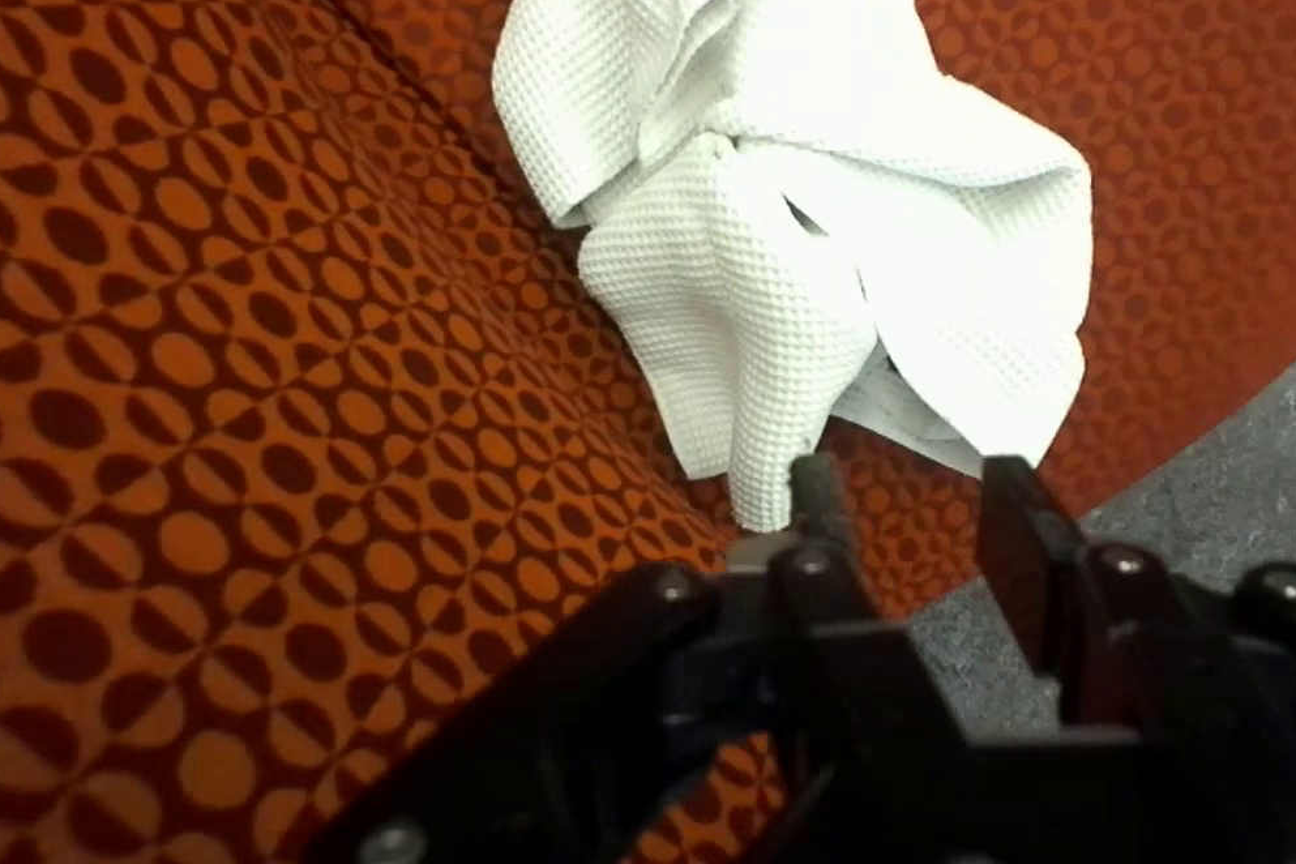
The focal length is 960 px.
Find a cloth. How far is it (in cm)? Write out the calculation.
Location: (833, 209)
Opposite edges: (597, 299), (980, 92)
Size in pixels = sqrt((980 - 597)^2 + (299 - 92)^2) = 435 px
True size ≈ 18.9 cm
Depth = focal length * true size / size in pixels = 960 * 18.9 / 435 = 41.7 cm
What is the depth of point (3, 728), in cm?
13.6
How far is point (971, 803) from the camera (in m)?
0.076
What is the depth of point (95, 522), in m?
0.163
